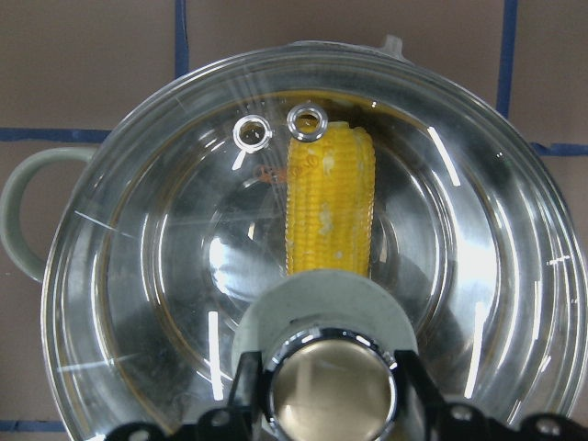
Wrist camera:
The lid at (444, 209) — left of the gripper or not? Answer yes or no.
no
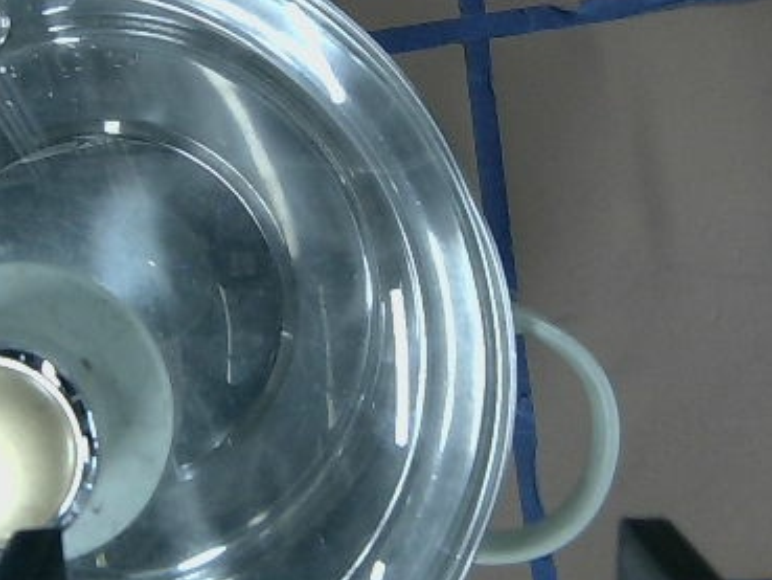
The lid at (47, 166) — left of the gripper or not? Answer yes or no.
yes
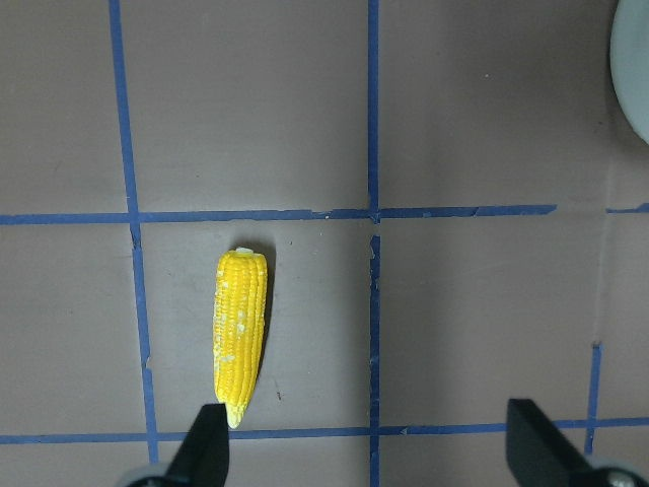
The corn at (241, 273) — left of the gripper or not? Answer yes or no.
yes
